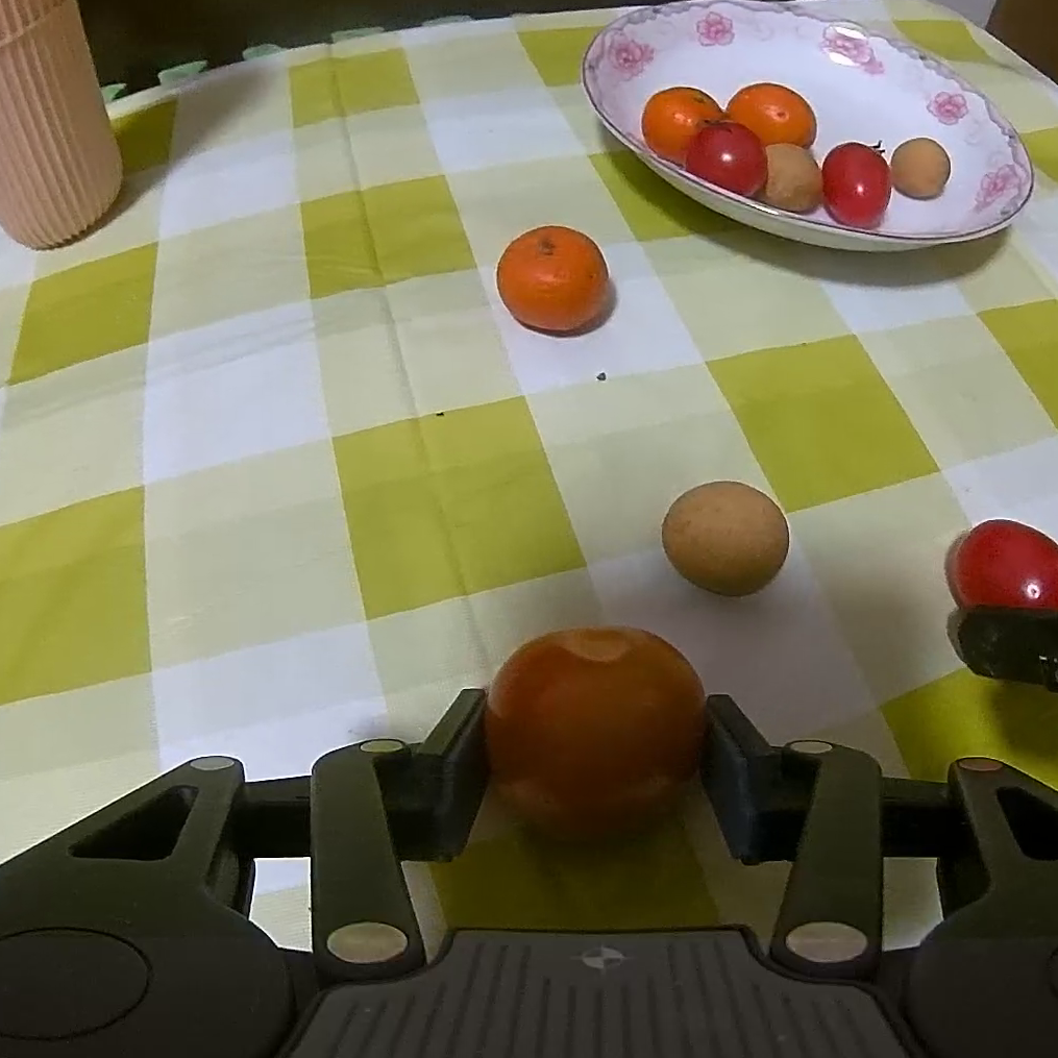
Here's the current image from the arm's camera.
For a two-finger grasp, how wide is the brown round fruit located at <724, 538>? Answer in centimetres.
3.0 centimetres
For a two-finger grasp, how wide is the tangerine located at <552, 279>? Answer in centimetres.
3.2 centimetres
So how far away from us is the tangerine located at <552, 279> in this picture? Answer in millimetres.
211 millimetres
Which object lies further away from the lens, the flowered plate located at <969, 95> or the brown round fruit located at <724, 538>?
the flowered plate
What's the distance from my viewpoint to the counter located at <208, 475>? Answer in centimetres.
19.2 centimetres
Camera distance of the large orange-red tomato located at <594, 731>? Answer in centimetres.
12.3 centimetres
